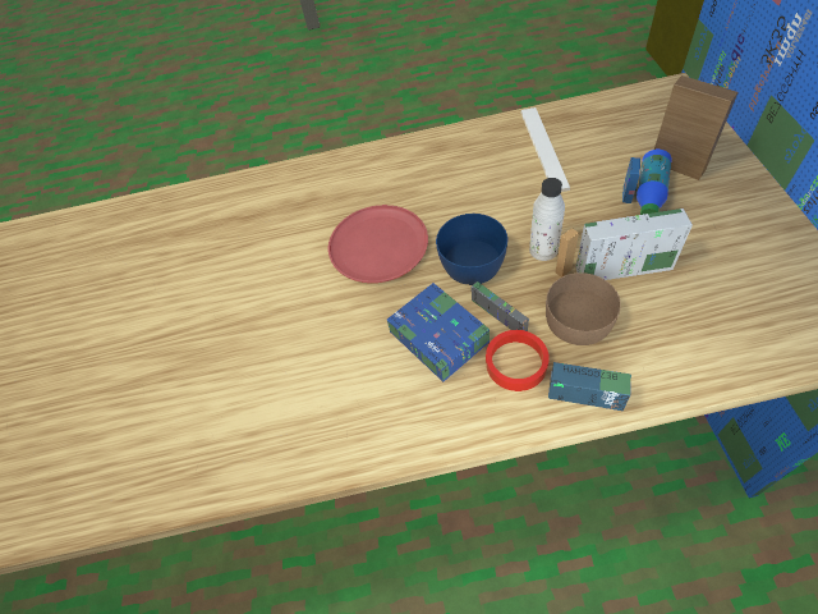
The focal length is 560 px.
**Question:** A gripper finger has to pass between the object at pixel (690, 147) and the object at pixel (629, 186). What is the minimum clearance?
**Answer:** About 78 mm.

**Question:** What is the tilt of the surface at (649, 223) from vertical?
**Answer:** About 90°.

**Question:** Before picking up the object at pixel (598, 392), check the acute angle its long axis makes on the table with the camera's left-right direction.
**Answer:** About 14°.

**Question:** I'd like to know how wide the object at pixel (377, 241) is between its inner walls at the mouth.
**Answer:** About 176 mm.

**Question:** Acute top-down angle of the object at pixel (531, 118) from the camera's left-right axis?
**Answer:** About 82°.

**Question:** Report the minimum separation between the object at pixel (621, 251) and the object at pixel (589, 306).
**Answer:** About 12 mm.

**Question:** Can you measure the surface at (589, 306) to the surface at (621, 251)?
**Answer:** About 98 mm.

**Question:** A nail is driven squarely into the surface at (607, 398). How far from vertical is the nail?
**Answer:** About 89°.

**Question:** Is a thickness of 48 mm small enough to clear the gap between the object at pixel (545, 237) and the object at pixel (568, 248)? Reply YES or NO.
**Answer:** NO.

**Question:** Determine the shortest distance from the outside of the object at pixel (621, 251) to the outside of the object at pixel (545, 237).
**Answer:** About 39 mm.

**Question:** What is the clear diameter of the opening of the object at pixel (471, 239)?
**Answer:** About 114 mm.

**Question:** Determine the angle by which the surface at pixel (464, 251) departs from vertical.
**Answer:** About 90°.

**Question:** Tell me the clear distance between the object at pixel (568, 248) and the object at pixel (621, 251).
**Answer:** About 8 mm.

